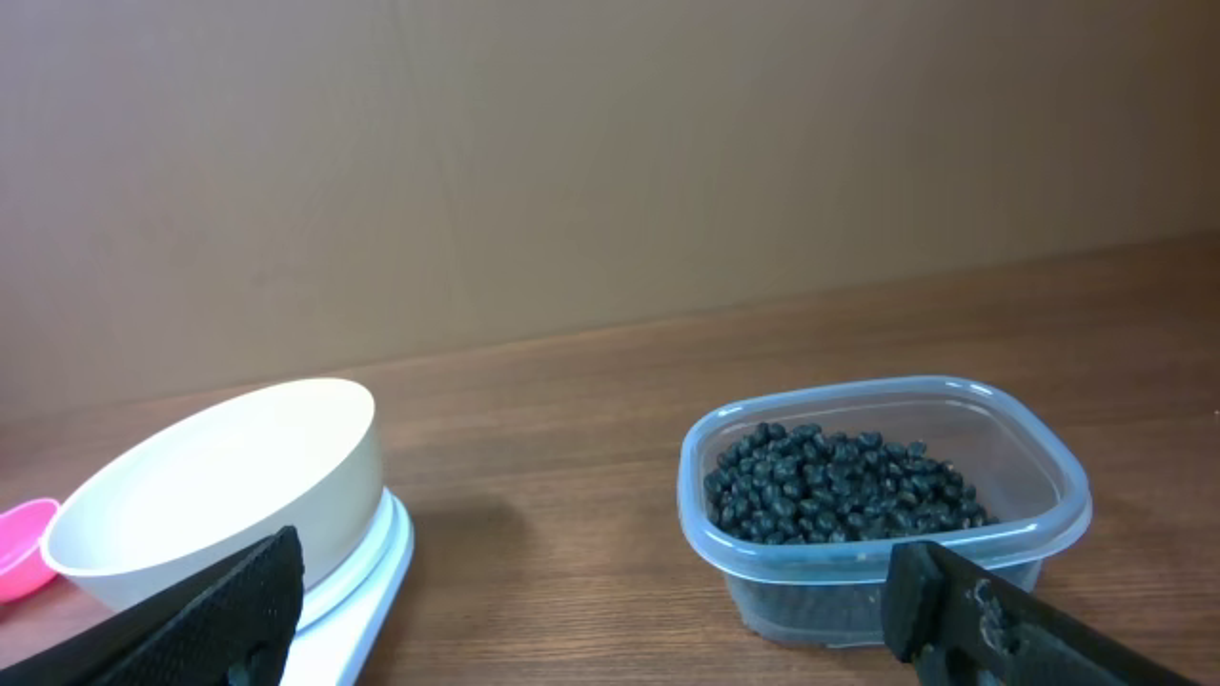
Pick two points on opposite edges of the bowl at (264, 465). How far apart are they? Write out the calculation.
Physical span ~ 16.6 cm
Opposite edges: (59, 511), (379, 475)
Span in the image = sqrt((379 - 59)**2 + (511 - 475)**2) = 322 px
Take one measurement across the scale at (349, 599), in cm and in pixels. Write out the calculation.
Physical span ~ 3.8 cm
Opposite edges: (322, 580), (388, 611)
Span in the image = sqrt((388 - 322)**2 + (611 - 580)**2) = 73 px
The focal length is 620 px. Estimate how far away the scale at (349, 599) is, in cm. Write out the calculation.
Distance from the camera = focal length * physical span / span in the image = 620 * 3.8 / 73 = 32.3 cm
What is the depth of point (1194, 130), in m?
0.514
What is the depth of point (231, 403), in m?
0.402
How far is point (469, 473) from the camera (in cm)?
45.6
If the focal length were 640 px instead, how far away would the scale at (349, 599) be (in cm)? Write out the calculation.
Distance from the camera = focal length * physical span / span in the image = 640 * 3.8 / 73 = 33.3 cm
